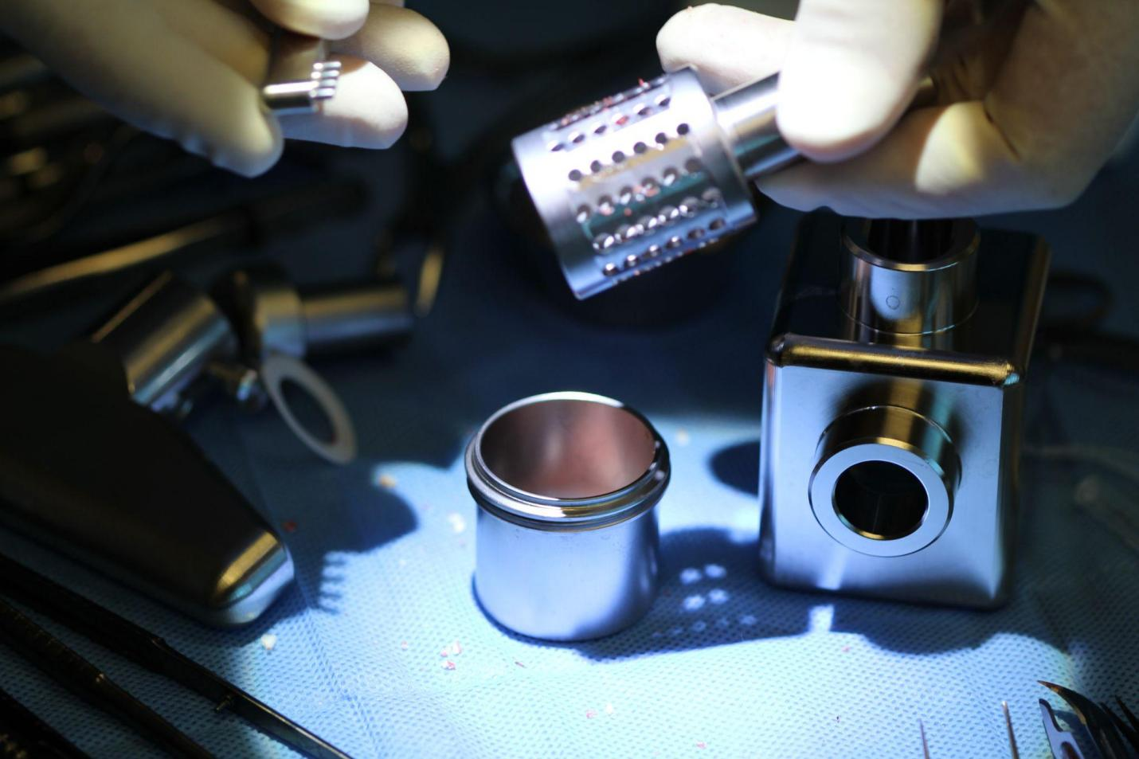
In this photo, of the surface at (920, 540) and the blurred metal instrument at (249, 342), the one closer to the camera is the surface at (920, 540).
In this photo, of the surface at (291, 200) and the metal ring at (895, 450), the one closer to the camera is the metal ring at (895, 450).
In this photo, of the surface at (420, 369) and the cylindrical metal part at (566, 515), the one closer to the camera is the cylindrical metal part at (566, 515).
